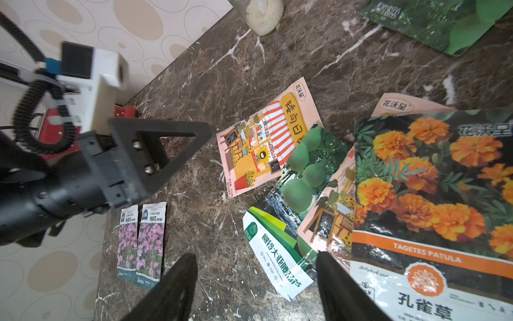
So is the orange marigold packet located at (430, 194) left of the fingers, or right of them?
The orange marigold packet located at (430, 194)? right.
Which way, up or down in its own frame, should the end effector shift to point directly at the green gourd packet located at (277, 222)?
You'd move down.
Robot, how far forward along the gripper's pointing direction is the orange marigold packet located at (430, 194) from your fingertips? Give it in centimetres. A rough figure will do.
That'd be 6 centimetres.
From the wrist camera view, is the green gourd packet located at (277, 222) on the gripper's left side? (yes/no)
no
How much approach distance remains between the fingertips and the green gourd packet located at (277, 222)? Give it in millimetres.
112 millimetres.
